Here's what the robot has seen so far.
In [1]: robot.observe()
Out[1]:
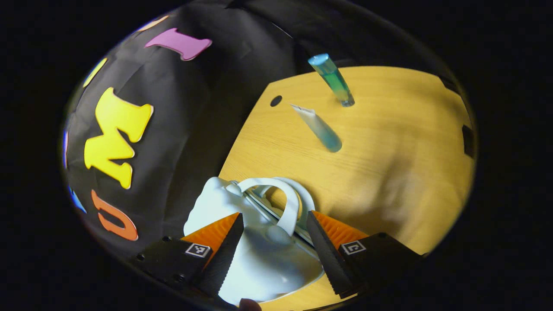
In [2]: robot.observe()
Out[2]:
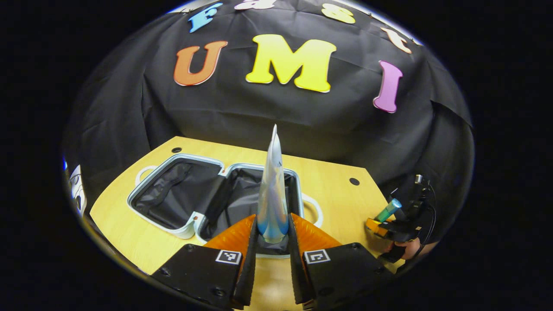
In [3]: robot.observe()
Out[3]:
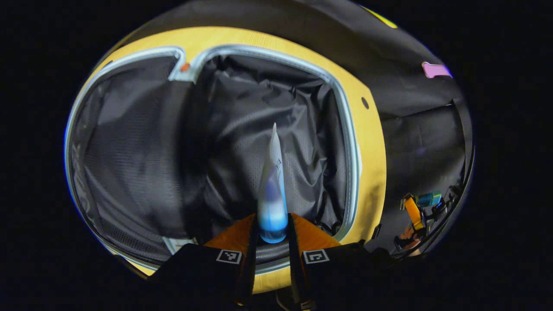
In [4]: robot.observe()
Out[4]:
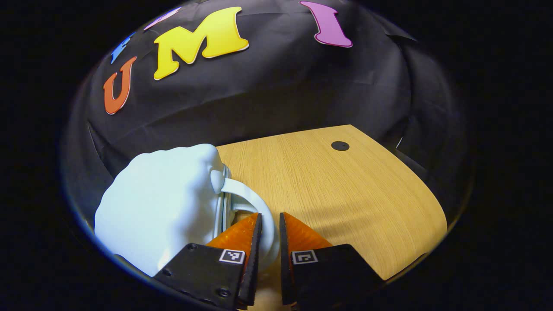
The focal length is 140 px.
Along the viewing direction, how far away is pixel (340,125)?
52.5 centimetres

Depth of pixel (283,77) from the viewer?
39.0 centimetres

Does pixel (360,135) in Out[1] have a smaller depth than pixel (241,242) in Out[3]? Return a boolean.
False

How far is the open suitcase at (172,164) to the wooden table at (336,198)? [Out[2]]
59.9 centimetres

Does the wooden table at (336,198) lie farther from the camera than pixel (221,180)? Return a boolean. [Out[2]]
True

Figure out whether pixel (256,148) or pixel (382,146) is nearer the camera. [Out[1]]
Pixel (382,146)

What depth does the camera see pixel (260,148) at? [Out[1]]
43.2 centimetres

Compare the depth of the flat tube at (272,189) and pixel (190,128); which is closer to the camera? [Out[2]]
The flat tube at (272,189)

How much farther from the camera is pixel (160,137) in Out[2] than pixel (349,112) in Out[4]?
16.2 centimetres

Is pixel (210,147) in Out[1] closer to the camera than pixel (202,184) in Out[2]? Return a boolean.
False

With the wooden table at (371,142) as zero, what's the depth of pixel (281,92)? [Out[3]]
-16.3 centimetres

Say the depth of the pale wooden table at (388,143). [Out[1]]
19.5 centimetres

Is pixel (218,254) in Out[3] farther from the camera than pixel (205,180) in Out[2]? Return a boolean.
False

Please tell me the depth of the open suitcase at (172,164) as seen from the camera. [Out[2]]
38.8 centimetres

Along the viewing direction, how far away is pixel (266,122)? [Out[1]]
45.8 centimetres

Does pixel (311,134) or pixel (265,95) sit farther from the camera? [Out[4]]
Pixel (311,134)

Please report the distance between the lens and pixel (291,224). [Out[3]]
11.3 centimetres

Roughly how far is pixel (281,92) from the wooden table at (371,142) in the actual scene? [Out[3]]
36.4 centimetres

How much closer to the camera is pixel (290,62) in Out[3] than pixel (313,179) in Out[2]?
35.0 centimetres

